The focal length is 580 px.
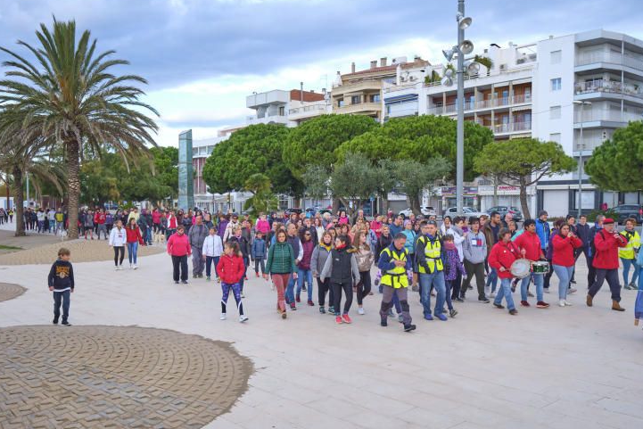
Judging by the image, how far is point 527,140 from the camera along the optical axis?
123ft

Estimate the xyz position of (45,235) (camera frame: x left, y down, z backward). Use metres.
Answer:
(16.63, 1.26, -35.90)

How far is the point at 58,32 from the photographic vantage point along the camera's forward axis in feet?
85.5

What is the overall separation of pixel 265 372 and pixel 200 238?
9685 mm

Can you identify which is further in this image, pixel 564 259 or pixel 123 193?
pixel 123 193

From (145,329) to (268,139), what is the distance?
171 feet

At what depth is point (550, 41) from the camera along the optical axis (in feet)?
171

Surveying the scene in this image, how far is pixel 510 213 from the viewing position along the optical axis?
45.2ft

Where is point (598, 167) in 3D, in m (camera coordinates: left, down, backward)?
(-15.62, -2.67, -31.80)

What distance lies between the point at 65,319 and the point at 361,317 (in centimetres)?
503

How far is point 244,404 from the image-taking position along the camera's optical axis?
599 centimetres

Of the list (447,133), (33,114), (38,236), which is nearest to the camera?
(33,114)

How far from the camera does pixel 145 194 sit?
55.5 m

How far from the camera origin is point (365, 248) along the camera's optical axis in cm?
1120

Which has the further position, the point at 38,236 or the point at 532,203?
the point at 532,203

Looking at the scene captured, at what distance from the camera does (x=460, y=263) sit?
11.1 m

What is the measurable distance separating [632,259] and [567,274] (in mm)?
2583

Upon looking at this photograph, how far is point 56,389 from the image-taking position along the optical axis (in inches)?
241

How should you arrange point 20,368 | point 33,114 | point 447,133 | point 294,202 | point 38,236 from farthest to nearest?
point 294,202 → point 447,133 → point 38,236 → point 33,114 → point 20,368

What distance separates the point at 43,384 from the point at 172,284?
8.83 m

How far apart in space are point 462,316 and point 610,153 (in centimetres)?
2499

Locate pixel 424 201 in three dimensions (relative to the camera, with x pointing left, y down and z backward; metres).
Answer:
(-11.55, -1.49, -63.89)
